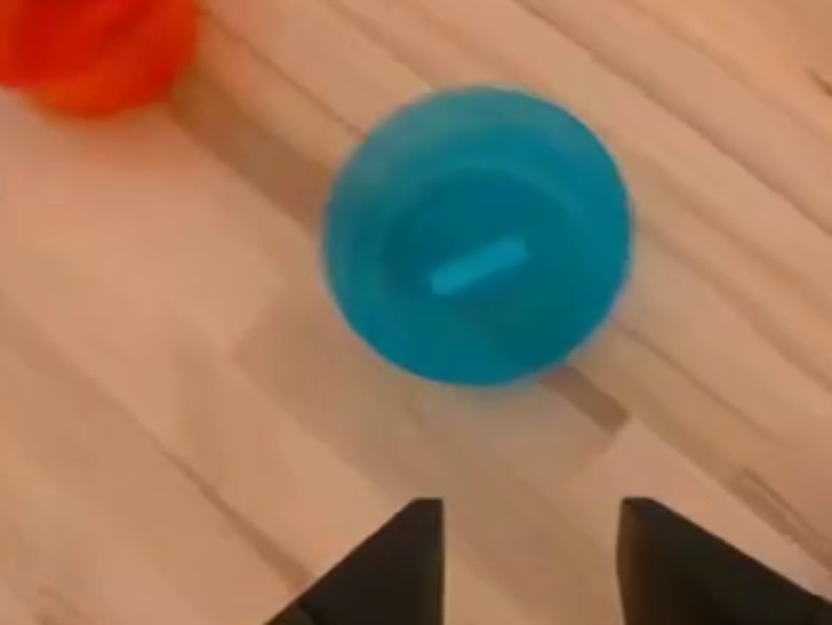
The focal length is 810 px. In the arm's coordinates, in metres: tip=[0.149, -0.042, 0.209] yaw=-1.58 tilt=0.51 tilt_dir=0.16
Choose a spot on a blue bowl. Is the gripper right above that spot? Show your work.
Blue bowl: at (478, 231)
Where the gripper would land: (545, 516)
Gap right in the picture ≈ -0.028 m
Gap up in the picture ≈ 0.120 m
Picture right, in the arm's axes = (cos(yaw), sin(yaw)) = (cos(-1.58), sin(-1.58)) = (-0.009, -1.000)
Picture up, in the arm's axes = (-sin(yaw), cos(yaw)) = (1.000, -0.009)
Move = gap right × picture right + gap up × picture up = -0.028 × (-0.009, -1.000) + 0.120 × (1.000, -0.009) = (0.120, 0.027) m
Goal = tip + move = (0.149, -0.042) + (0.120, 0.027) = (0.269, -0.015) m
Length of the move = √(0.120² + 0.027²) = 0.123 m
Lined up (within 0.02 m)? 0.123 ≥ 0.02, so no
